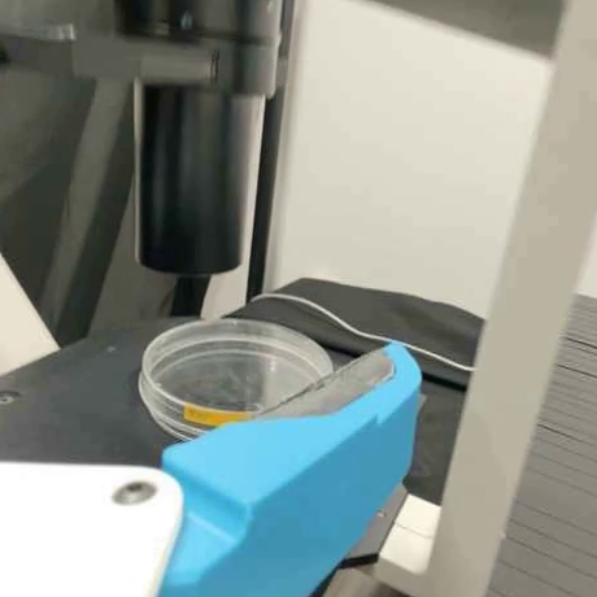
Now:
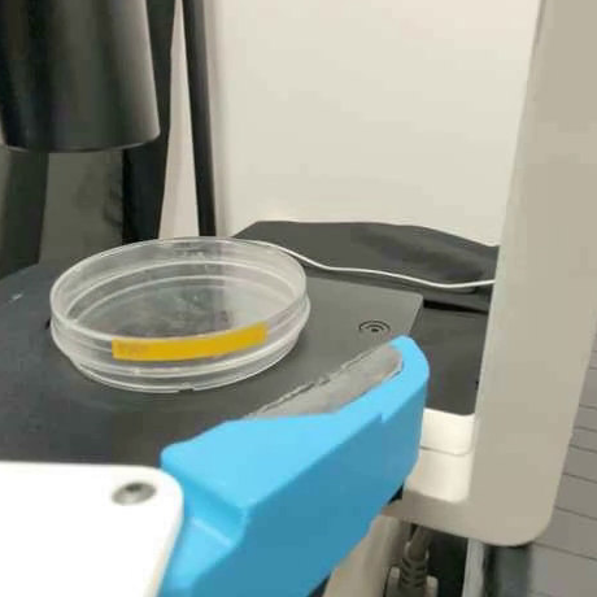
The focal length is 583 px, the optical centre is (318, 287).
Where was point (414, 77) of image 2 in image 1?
[453, 175]
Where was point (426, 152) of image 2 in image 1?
[455, 243]
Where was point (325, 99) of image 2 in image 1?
[370, 182]
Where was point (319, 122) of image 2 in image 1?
[362, 202]
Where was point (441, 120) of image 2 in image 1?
[473, 216]
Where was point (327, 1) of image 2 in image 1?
[384, 100]
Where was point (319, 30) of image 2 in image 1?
[374, 123]
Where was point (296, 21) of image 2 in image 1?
[354, 112]
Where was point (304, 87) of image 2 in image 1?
[353, 169]
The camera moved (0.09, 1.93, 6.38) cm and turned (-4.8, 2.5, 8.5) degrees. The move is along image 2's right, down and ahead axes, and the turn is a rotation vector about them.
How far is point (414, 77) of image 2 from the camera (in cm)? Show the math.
Same point in image 1: (453, 175)
Lens distortion: small
Without the rotation = (453, 175) rotated by (4.8, -2.5, -8.5) degrees = (407, 108)
Disparity in y = 108 - 77 = 31 px
Pixels from centre = 108 - 287 = -179 px
Depth = (focal length * move down - pixels from centre * move ahead) / disparity = (583 * 1.93 - (-179) * 6.38) / 31 = (1125.19 - (-1142.02)) / 31 = 2267.21 / 31 = 73.1 cm
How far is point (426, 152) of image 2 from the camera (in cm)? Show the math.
Same point in image 1: (455, 243)
Lens distortion: small
Without the rotation = (455, 243) rotated by (4.8, -2.5, -8.5) degrees = (418, 176)
Disparity in y = 176 - 152 = 24 px
Pixels from centre = 176 - 287 = -111 px
Depth = (focal length * move down - pixels from centre * move ahead) / disparity = (583 * 1.93 - (-111) * 6.38) / 24 = (1125.19 - (-708.18)) / 24 = 1833.37 / 24 = 76.4 cm
